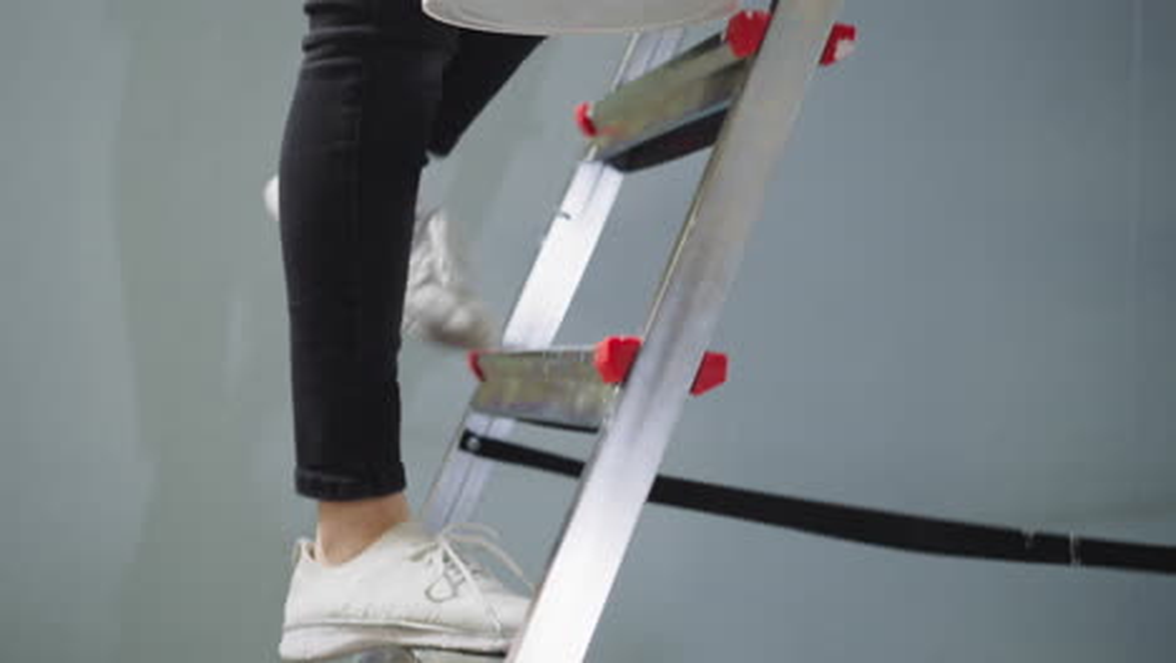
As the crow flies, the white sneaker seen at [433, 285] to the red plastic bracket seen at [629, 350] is 1.7 feet.
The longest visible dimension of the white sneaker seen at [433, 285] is 0.9 feet.
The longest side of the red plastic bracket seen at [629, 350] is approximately 0.3 feet.
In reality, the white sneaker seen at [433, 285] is 0.3 feet wide.
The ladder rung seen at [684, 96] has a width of 0.3 feet.
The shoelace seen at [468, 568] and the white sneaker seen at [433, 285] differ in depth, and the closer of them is the shoelace.
